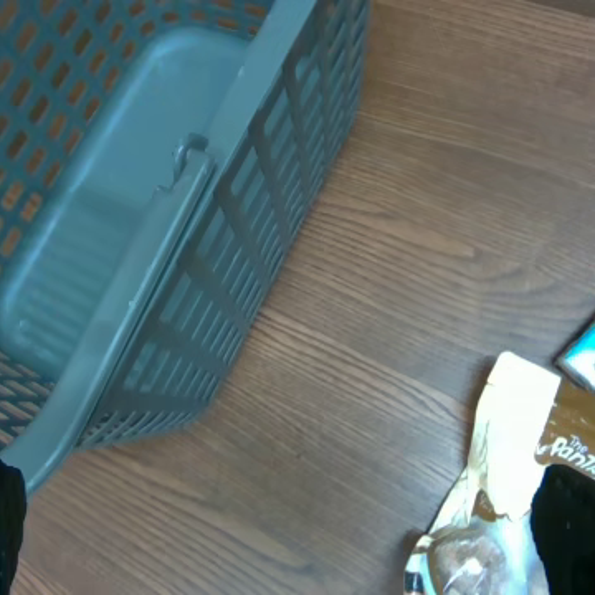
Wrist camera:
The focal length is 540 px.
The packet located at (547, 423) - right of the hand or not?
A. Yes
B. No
A.
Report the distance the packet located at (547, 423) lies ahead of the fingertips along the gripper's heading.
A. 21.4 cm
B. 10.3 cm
A.
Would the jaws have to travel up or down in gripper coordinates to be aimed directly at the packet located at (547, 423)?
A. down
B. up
A.
